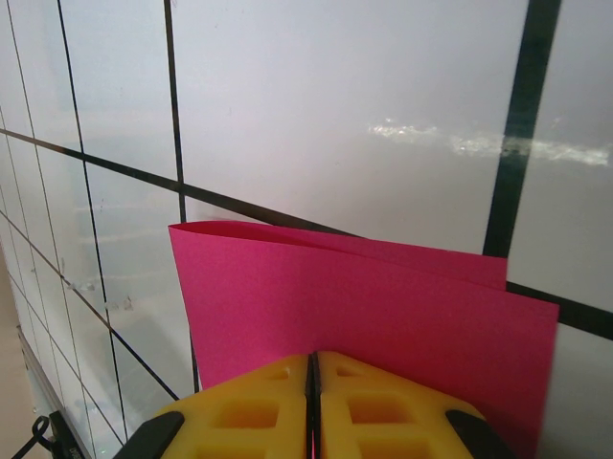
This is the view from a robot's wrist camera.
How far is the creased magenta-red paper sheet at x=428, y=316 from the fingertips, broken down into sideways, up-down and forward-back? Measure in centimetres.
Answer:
Right: 2.1cm, up: 2.7cm, back: 1.2cm.
